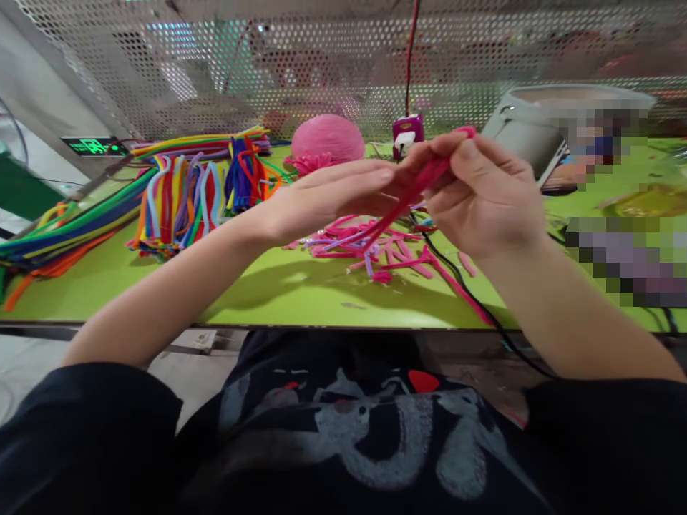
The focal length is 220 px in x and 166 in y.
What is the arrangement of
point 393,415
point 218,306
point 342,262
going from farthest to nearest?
point 342,262 > point 218,306 > point 393,415

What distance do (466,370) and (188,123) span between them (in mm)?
1532

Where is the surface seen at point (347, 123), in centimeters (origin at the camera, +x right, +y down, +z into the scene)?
(0.5, -33.2, 42.7)

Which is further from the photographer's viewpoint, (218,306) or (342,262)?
(342,262)

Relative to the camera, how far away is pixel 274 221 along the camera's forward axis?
15.1 centimetres

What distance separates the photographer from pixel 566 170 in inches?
15.98

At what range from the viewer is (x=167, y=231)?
0.936 feet

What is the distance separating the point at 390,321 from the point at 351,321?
0.145 ft

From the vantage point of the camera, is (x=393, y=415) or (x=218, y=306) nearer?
(x=393, y=415)

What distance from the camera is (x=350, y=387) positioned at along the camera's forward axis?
0.901ft

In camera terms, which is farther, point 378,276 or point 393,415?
point 378,276

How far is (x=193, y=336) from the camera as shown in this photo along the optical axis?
95.4cm

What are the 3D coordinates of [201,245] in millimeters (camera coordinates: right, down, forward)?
(-110, -13, 160)

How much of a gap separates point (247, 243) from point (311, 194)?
67 millimetres

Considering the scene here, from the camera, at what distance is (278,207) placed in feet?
0.50

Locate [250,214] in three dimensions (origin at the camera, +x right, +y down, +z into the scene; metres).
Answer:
(-0.070, -0.042, 0.160)

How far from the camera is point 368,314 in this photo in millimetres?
264

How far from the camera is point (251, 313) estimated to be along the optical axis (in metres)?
0.25

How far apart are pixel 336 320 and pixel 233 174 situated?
39.8cm

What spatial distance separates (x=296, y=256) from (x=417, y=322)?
188 mm

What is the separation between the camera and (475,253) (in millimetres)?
207

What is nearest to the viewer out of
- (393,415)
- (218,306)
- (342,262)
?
(393,415)

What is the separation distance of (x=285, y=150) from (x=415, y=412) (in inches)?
27.13
